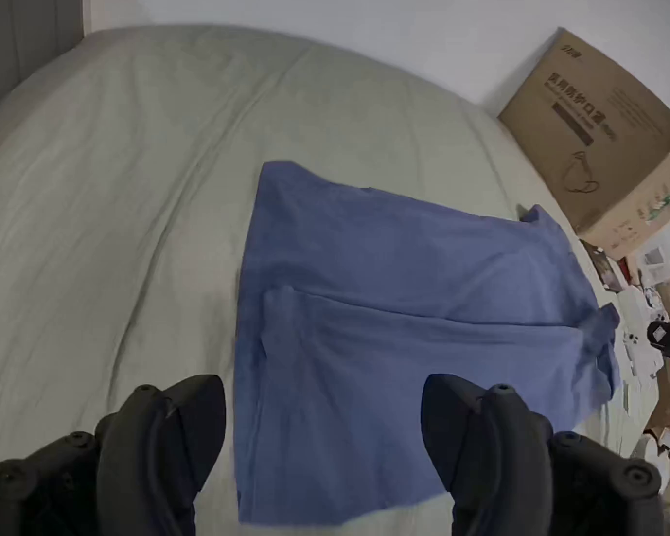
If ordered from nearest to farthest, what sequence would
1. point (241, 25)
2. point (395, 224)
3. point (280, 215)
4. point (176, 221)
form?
point (176, 221), point (280, 215), point (395, 224), point (241, 25)

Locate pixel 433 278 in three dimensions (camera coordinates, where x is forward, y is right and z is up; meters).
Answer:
(0.291, 0.108, -0.012)

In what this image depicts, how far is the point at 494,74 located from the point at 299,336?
1102 millimetres

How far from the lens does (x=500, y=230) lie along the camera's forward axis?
379 mm

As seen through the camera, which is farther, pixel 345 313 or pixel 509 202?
pixel 509 202

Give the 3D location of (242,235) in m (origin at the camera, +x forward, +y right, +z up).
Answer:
(0.238, -0.082, 0.029)

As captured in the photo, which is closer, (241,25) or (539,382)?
(539,382)

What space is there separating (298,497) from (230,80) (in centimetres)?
54.0

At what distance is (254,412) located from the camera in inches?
6.74

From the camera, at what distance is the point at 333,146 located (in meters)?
0.348

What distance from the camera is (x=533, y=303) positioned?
13.30 inches

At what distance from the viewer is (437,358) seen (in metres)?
0.241

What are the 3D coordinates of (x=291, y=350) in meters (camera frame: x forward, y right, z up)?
(0.202, -0.032, -0.063)

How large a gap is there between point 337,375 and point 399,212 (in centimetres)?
20.0

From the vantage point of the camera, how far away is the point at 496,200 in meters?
0.447

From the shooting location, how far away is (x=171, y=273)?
0.198m

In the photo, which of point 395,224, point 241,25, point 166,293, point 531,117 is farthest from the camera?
point 531,117

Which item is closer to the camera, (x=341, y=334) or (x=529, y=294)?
(x=341, y=334)

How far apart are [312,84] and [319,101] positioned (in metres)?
0.071

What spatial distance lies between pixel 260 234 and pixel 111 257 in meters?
0.137

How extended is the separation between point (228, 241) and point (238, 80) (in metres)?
0.335

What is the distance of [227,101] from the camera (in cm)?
33.4

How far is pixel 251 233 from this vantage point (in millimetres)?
239
